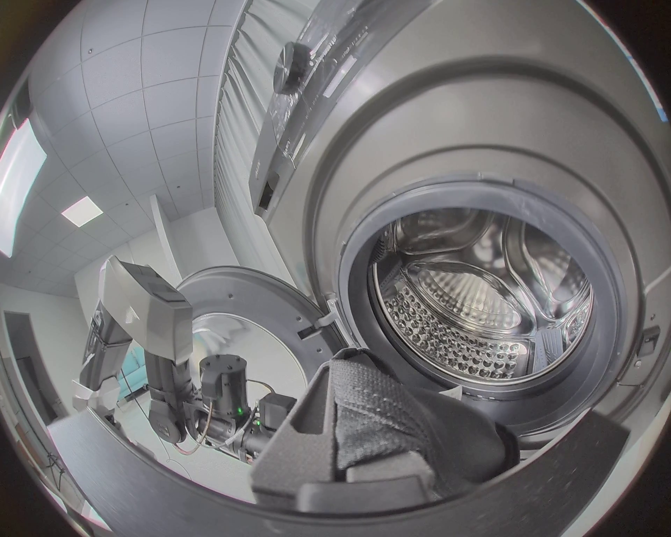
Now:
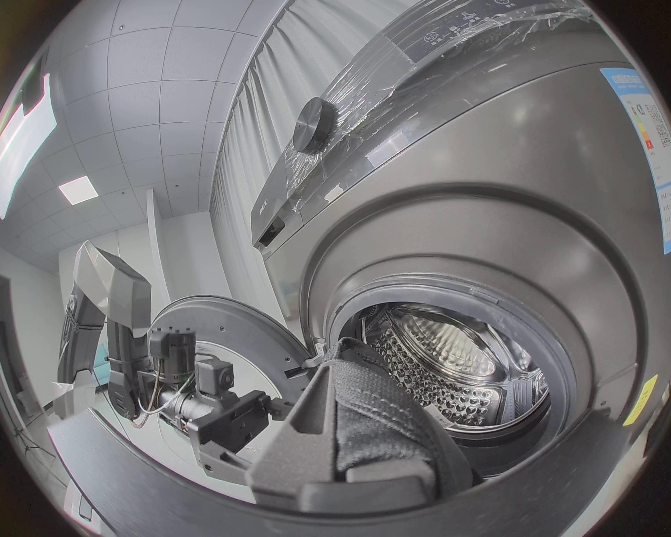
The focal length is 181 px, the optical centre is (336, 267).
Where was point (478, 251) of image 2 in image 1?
[478, 132]
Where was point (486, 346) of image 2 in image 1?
[510, 294]
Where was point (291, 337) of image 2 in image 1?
[301, 297]
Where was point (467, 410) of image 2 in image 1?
[494, 365]
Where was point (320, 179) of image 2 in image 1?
[304, 113]
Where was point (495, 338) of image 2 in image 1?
[518, 284]
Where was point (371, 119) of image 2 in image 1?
[341, 40]
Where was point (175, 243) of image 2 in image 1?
[186, 242]
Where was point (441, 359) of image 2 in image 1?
[463, 314]
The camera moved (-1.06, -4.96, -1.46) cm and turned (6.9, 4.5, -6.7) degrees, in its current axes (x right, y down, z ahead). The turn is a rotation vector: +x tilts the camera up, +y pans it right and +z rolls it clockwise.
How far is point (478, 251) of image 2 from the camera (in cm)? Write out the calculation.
Same point in image 1: (478, 132)
Lens distortion: too large to triangulate
Depth ≈ 10.5 cm
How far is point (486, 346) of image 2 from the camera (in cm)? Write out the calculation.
Same point in image 1: (510, 294)
Lens distortion: too large to triangulate
Depth ≈ 34.3 cm
